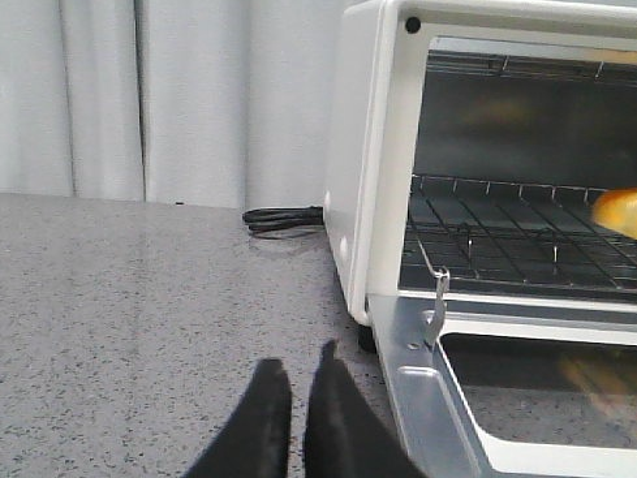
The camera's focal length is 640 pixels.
Input: Which is at a greater distance from the camera, pixel (162,18) or pixel (437,383)?
Output: pixel (162,18)
Input: Depth reading at pixel (57,339), in inches?
Output: 15 in
Input: Check the photo: how much farther is pixel (60,190) than pixel (606,446), in inches?
Output: 14 in
Input: Please tell me the depth of pixel (42,216) as seen from the camera. Measure in inches.
Output: 24 in
Input: Is pixel (330,72) less than 10 in away from where the picture was taken?
Output: nope
Input: need distance pixel (42,216) to pixel (330,72)
Measure in inches.
Output: 12 in
